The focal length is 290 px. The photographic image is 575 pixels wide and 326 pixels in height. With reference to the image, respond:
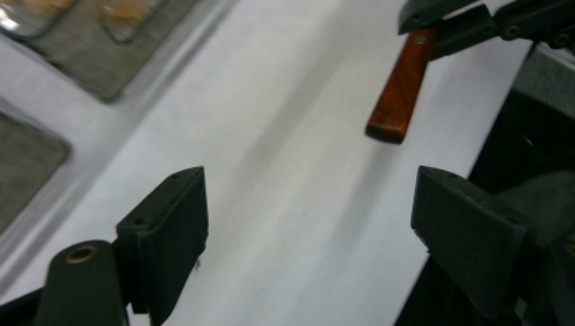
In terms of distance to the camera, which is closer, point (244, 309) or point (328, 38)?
point (244, 309)

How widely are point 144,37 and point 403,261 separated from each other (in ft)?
0.768

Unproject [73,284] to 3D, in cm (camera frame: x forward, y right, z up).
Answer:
(5.3, -3.9, -2.2)

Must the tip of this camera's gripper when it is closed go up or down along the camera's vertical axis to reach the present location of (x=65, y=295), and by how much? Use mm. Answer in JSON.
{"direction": "down", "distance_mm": 16}

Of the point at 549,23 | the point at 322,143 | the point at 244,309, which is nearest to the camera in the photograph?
the point at 549,23

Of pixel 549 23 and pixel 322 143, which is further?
pixel 322 143

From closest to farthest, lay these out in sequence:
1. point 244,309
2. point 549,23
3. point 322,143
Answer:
1. point 549,23
2. point 244,309
3. point 322,143

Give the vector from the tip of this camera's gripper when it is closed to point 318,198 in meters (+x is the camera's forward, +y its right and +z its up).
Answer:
(0.094, 0.012, -0.019)

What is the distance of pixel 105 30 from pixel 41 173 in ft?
0.324

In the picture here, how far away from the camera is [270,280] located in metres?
0.193

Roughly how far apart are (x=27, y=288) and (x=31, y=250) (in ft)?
0.074

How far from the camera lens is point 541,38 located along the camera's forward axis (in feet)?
0.471

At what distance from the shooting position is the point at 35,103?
0.206 meters

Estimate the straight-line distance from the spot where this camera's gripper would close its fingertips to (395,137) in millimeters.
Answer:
39

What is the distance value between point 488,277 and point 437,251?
0.76 inches

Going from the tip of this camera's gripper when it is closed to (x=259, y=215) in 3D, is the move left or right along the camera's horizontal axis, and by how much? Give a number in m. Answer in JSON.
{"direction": "left", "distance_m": 0.029}

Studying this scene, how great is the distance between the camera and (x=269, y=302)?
0.189 m

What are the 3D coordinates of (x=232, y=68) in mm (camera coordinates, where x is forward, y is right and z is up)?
(222, -41, 71)

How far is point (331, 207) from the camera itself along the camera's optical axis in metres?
0.206

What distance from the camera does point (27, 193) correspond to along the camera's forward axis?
18.4 centimetres

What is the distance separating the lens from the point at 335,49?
0.232 meters

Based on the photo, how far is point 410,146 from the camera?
0.722ft

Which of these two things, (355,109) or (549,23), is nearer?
(549,23)

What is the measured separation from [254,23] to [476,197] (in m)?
0.210

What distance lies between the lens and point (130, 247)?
6.3 centimetres

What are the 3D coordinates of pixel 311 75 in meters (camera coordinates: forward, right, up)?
(0.226, 0.019, 0.067)

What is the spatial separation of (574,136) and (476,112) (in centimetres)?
22.5
